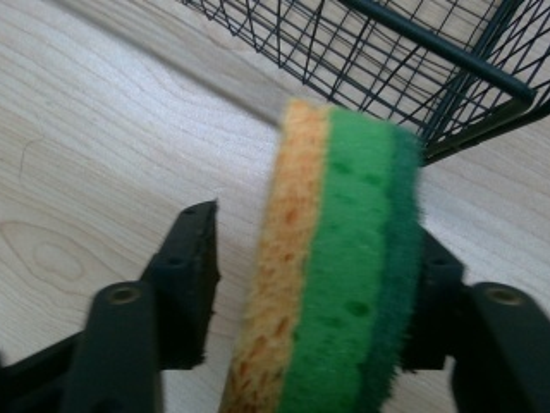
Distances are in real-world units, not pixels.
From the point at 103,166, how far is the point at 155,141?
2.6 cm

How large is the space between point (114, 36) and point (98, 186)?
6.9cm

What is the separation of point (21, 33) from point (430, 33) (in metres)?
0.181

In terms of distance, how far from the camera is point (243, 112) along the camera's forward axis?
0.545 feet

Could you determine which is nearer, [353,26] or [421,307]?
[421,307]

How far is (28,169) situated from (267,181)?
11.0cm

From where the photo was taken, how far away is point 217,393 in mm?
160

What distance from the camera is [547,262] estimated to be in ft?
0.527

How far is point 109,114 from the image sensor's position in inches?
6.56

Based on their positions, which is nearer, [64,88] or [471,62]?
[471,62]

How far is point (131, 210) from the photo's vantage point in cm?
16.4

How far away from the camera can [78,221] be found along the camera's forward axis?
16.4 cm

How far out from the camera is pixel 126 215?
164mm

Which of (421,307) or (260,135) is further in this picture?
(260,135)

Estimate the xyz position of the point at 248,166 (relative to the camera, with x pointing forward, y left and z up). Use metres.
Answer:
(0.165, 0.012, 0.018)

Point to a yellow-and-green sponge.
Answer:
(329, 276)

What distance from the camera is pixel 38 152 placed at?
166 millimetres

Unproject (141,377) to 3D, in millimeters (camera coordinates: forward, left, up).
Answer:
(50, 18, -23)
